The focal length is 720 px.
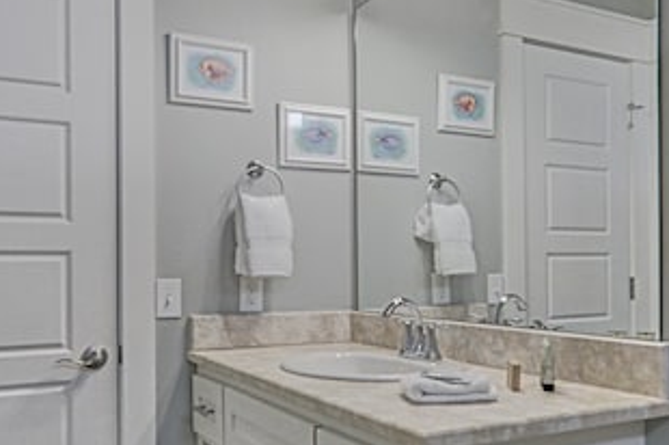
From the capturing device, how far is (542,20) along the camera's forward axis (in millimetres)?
1732

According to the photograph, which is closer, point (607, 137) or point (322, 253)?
point (607, 137)

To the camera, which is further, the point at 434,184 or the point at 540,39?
the point at 434,184

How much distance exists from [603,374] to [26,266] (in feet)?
4.88

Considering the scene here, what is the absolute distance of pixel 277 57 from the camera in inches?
92.8

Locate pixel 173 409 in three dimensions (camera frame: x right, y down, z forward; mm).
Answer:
(-475, 557, 2143)

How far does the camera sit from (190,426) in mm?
2157

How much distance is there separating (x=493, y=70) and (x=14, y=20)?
1.29 metres

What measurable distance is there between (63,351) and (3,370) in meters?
0.15

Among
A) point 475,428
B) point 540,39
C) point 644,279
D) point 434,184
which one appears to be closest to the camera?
point 475,428

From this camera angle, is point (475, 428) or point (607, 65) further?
point (607, 65)

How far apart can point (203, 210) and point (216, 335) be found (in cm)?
38

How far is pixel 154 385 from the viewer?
2108 millimetres

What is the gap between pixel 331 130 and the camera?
242 cm

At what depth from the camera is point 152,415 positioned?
2098 mm

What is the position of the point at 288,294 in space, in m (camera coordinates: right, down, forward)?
(-0.15, 0.24, 2.33)

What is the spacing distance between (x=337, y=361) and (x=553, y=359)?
26.1 inches

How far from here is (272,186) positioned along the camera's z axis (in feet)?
7.61

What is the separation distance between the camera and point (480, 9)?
1928 millimetres

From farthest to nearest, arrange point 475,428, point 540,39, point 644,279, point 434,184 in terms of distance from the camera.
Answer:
point 434,184, point 540,39, point 644,279, point 475,428

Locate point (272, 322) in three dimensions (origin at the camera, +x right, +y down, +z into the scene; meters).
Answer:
(-0.19, 0.32, 2.28)

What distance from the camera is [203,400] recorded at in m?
2.06

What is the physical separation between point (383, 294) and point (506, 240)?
0.57 meters
